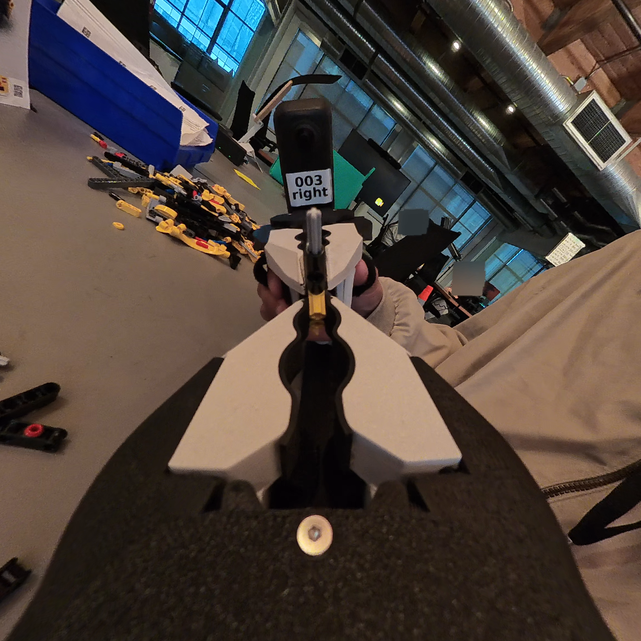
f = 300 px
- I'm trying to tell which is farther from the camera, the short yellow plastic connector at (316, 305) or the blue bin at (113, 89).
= blue bin
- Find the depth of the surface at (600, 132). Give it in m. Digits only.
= 3.000
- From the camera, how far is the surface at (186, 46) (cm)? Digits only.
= 486.4
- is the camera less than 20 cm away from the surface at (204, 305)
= nope
